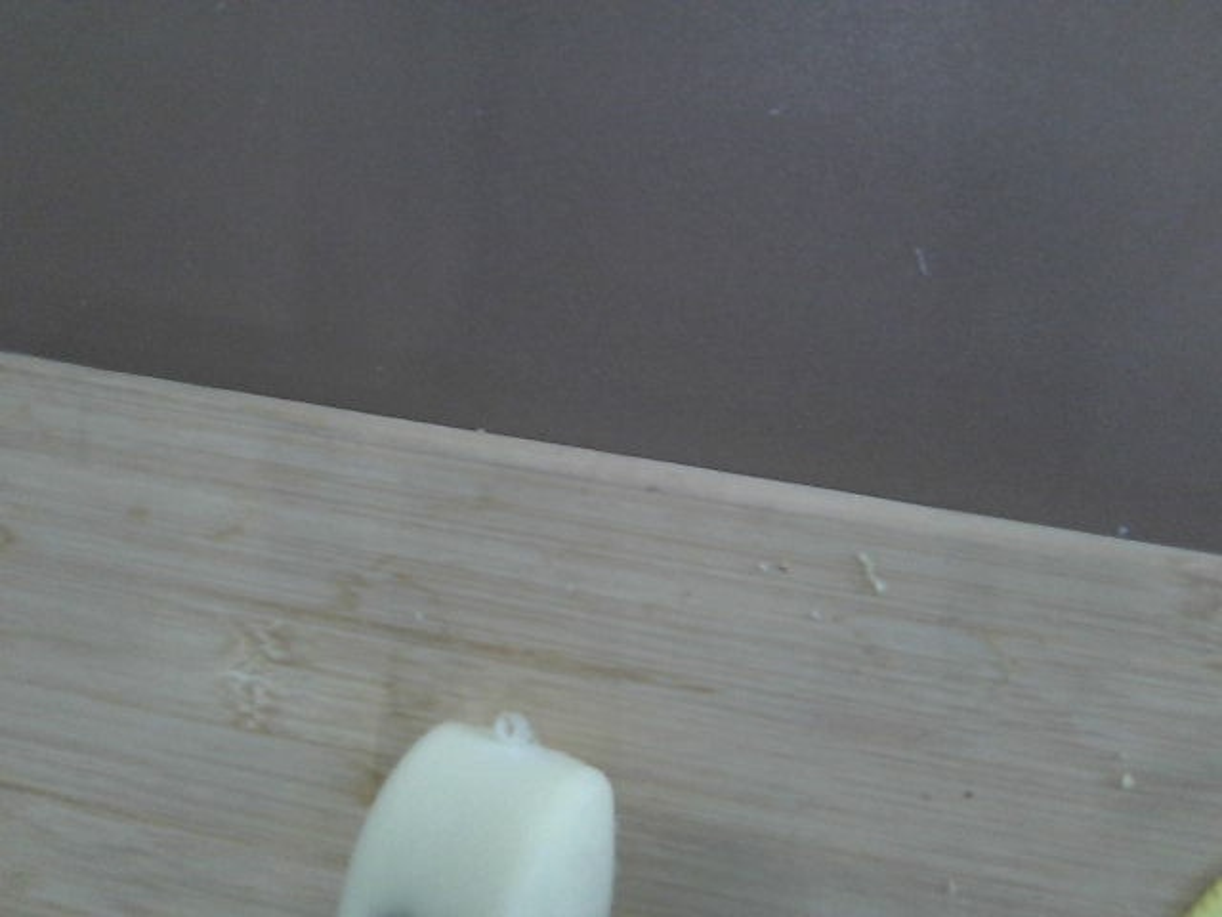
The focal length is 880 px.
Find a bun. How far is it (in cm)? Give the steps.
Location: (485, 826)
Opposite edges: (367, 815), (615, 815)
Apparent span = 615 - 367 = 248 px
Physical span: about 4.1 cm
Distance = focal length * physical span / apparent span = 880 * 4.1 / 248 = 14.5 cm
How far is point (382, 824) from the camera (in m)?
0.139
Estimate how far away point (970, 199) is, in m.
0.168
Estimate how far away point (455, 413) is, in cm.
18.0
